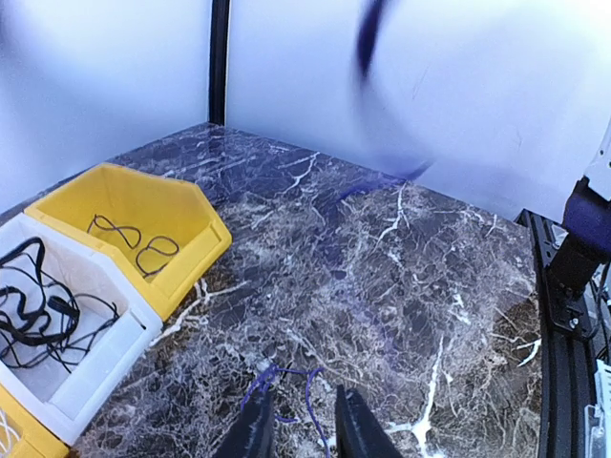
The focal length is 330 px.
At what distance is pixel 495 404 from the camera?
0.216 metres

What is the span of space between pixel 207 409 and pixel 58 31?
567mm

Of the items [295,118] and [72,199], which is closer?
[72,199]

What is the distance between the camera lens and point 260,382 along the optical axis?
0.230 metres

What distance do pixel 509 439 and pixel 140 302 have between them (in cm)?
31.1

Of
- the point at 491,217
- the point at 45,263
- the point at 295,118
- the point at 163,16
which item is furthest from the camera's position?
the point at 295,118

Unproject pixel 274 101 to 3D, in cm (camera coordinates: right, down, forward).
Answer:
(-5.1, -28.7, 69.1)

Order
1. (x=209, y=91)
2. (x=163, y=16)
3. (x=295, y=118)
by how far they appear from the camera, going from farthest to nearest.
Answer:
1. (x=209, y=91)
2. (x=295, y=118)
3. (x=163, y=16)

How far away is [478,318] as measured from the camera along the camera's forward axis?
11.73 inches

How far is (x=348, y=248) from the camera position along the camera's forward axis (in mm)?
375

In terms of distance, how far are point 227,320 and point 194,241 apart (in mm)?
77

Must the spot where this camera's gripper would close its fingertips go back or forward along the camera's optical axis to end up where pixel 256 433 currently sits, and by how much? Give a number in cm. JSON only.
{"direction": "back", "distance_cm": 2.5}

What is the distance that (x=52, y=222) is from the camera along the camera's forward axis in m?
0.231

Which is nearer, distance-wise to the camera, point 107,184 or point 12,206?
point 107,184

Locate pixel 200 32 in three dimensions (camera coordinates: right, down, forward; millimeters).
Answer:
(-219, -445, 623)

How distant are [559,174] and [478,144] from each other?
17.1 centimetres

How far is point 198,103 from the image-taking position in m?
0.716

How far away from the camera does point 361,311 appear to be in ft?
0.983

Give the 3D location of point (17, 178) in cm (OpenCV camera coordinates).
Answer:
(-45.7, -8.4, 39.4)

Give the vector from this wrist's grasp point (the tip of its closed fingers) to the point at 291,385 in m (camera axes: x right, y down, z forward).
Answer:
(-0.007, 0.064, 0.138)

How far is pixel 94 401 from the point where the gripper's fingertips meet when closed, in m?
0.163

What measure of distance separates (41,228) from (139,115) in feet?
1.432

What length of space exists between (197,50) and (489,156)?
650 mm

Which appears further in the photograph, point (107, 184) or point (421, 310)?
point (107, 184)

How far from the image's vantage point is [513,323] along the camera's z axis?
29.2 centimetres

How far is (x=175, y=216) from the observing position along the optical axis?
0.323 meters

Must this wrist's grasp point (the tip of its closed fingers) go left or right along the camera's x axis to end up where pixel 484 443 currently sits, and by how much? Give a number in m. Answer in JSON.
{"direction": "right", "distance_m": 0.143}
